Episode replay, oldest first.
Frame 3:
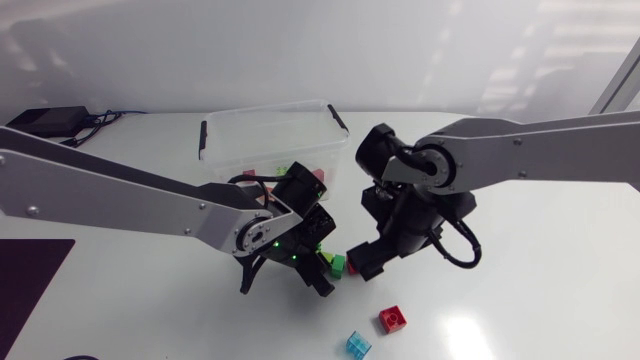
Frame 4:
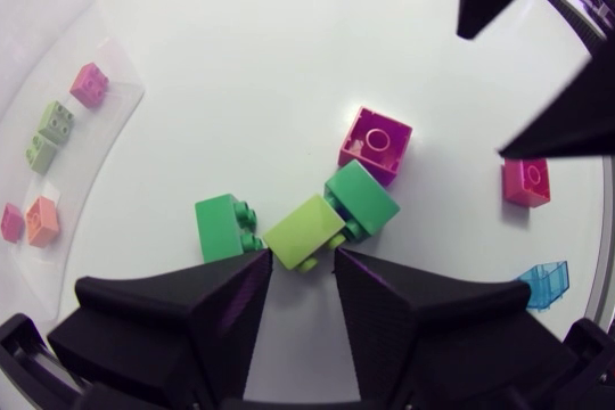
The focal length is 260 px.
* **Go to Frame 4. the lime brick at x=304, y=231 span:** 3.1 centimeters
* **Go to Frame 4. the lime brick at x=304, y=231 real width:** 1.9 centimeters
